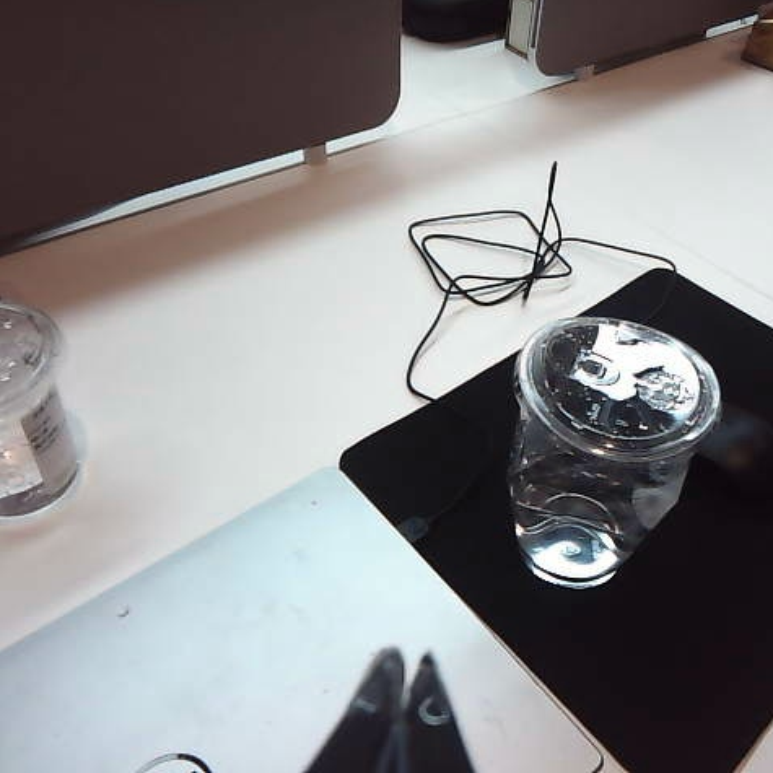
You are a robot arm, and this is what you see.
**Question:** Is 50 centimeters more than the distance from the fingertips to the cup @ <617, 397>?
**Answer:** yes

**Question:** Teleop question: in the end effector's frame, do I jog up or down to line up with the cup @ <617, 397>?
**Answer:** down

